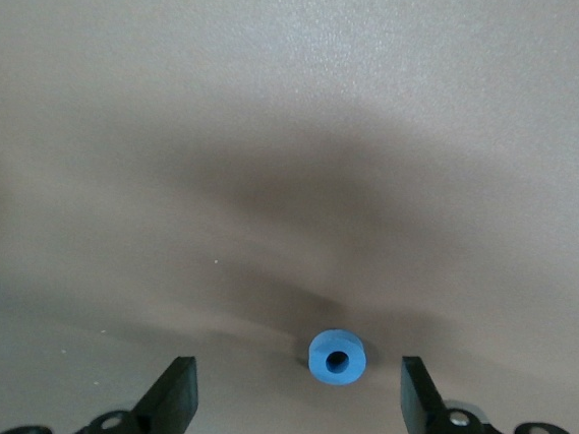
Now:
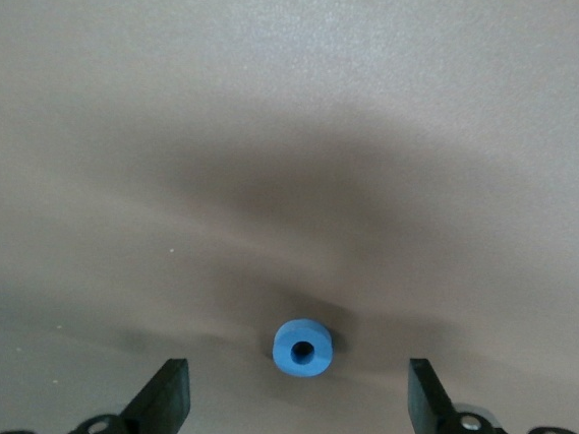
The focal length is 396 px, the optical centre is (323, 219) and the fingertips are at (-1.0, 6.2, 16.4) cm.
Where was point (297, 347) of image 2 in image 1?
[332, 356]
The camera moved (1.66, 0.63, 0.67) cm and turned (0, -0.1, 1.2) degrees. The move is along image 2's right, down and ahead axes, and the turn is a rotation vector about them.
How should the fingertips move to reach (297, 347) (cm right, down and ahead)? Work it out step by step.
Same point in image 1: (332, 356)
Lens distortion: small
With the camera's turn undone = (332, 356) rotated by (0, 0.1, -1.2) degrees = (336, 356)
Shift in x = 336 - 297 = 39 px
Pixels from centre = 336 - 323 = 13 px
Depth = (focal length · move right - pixels from centre · move ahead) / shift = (396 · 1.66 - 13 · 0.67) / 39 = (657.36 - 8.71) / 39 = 648.65 / 39 = 16.6 cm
Right of the camera = (x - centre x) · depth / focal length = (297 - 323) · 16.6 / 396 = -1.1 cm
Down from the camera = (y - centre y) · depth / focal length = (347 - 219) · 16.6 / 396 = 5.4 cm
Offset = (right, down, depth) - fingertips = (-1.1, 5.4, 16.6) - (-1.0, 6.2, 16.4) = (-0.1, -0.8, 0.2) cm
Is that point where the fingertips would close? yes
